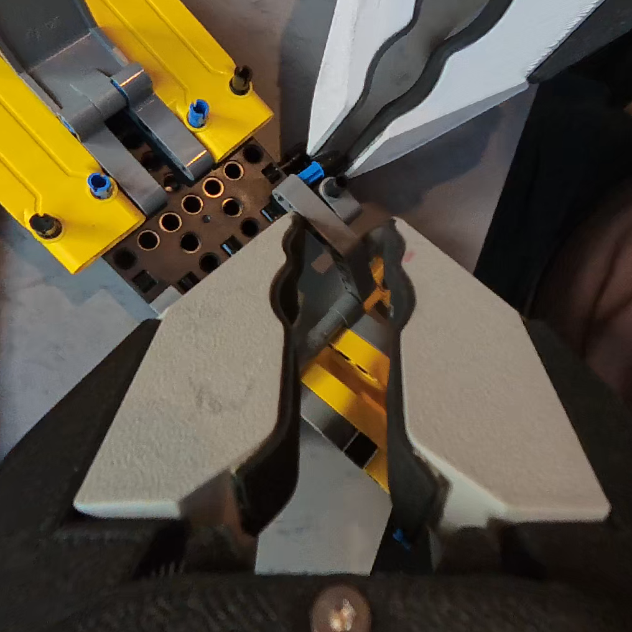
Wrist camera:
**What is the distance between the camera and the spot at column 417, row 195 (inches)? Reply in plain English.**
The distance between the lens and the spot at column 417, row 195 is 7.7 inches.

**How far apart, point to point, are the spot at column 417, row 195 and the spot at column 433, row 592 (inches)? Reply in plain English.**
The real-world distance between the spot at column 417, row 195 and the spot at column 433, row 592 is approximately 6.5 inches.

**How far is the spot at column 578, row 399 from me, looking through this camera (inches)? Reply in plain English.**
Relative to the camera, the spot at column 578, row 399 sits at a depth of 3.1 inches.

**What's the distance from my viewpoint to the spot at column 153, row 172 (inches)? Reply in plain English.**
The spot at column 153, row 172 has a depth from the camera of 5.5 inches.

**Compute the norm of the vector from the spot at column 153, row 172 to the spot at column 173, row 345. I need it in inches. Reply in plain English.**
Between the spot at column 153, row 172 and the spot at column 173, row 345, the distance is 2.7 inches.

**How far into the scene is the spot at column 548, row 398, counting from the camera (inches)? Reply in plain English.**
The spot at column 548, row 398 is at a depth of 3.1 inches.

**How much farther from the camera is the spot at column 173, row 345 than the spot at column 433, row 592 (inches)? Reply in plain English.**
The depth of the spot at column 173, row 345 minus the depth of the spot at column 433, row 592 comes out to 1.4 inches.

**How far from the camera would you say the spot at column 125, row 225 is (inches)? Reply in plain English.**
In this image, the depth of the spot at column 125, row 225 is roughly 5.2 inches.

